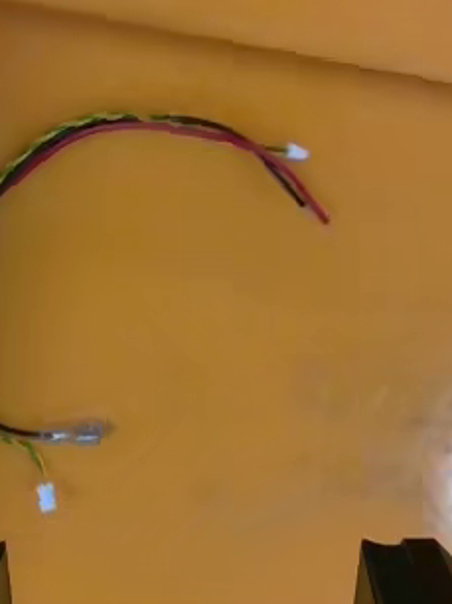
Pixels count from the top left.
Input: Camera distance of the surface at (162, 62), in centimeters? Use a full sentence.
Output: The camera sees the surface at (162, 62) at a depth of 19.9 centimeters.
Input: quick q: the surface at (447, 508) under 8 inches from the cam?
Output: no
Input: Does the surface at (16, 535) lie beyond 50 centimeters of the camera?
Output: no
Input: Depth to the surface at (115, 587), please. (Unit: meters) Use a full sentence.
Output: The distance from the camera to the surface at (115, 587) is 0.287 meters.
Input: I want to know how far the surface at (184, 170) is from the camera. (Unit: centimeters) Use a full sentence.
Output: From where the picture was taken, the surface at (184, 170) is about 21.4 centimeters away.
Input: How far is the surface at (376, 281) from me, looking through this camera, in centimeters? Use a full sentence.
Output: The z-distance from the camera to the surface at (376, 281) is 22.9 centimeters.
